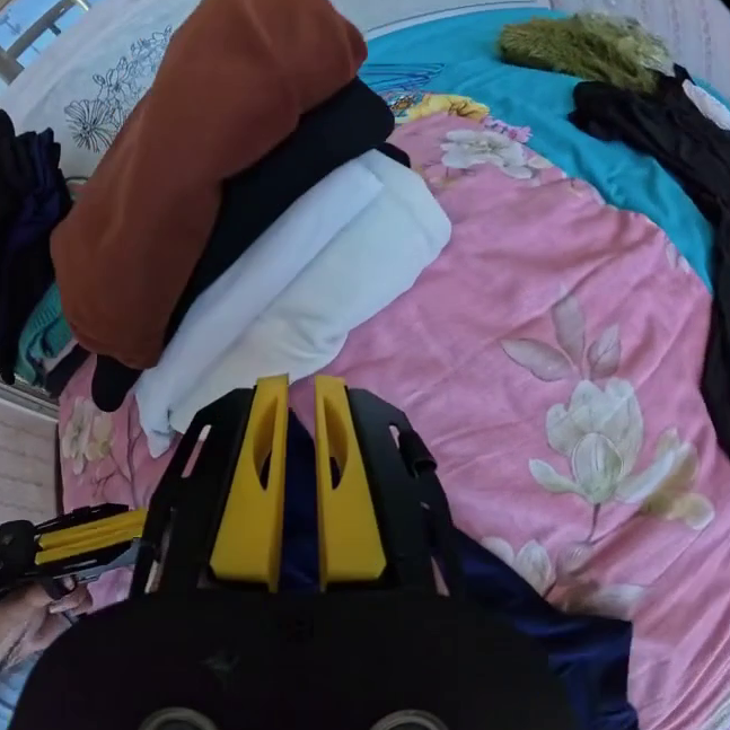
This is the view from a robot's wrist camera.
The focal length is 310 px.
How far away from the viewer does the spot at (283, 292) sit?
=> roughly 8.1 inches
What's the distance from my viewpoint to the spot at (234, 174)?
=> roughly 5.3 inches
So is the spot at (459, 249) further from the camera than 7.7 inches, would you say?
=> yes
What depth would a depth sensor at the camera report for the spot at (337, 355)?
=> roughly 10.4 inches
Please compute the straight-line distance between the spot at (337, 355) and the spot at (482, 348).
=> roughly 4.5 inches
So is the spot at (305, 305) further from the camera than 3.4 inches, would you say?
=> yes
